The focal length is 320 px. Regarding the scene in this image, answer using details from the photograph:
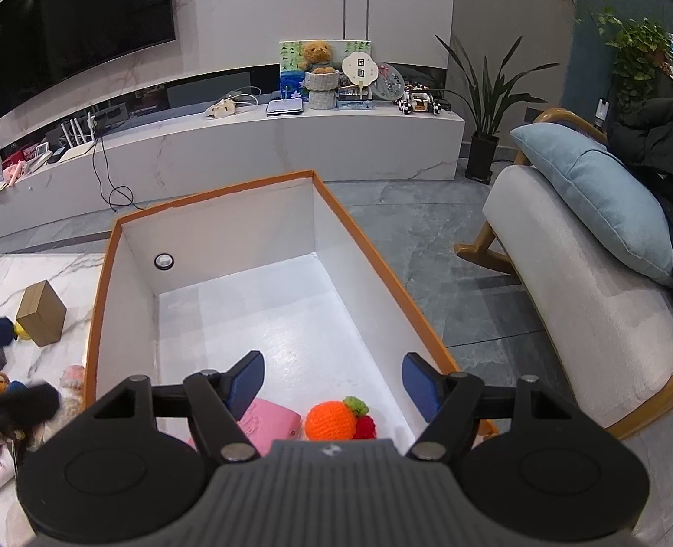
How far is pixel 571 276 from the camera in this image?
437mm

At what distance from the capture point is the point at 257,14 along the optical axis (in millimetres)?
1028

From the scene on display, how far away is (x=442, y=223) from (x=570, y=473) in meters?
1.21

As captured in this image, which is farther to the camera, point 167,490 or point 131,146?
point 131,146

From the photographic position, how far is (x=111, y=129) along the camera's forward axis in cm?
121.3

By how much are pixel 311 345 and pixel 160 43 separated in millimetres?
1417

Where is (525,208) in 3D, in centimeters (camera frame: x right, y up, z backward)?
(38.7, 13.5, -57.7)

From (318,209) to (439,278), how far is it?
28.18 inches

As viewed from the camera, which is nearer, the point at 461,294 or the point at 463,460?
the point at 463,460

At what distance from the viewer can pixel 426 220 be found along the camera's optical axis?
1.19 metres

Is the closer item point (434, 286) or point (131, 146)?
point (434, 286)

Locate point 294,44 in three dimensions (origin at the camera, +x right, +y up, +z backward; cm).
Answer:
(-17.8, 98.3, -113.7)

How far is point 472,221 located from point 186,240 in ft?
3.73

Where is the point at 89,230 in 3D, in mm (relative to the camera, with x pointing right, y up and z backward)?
(-1140, 206, -1177)

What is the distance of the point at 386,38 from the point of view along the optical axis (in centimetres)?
116.7

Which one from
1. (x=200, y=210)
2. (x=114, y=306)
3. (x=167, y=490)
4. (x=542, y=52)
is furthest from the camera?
(x=542, y=52)

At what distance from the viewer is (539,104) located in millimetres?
1425

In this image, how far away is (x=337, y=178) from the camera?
4.498 feet

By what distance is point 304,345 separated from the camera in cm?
31.0

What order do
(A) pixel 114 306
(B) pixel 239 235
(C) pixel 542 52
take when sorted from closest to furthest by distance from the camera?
(A) pixel 114 306
(B) pixel 239 235
(C) pixel 542 52

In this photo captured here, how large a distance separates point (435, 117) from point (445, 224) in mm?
474

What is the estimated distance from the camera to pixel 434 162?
1.36m

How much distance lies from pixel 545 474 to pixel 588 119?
2.22 meters
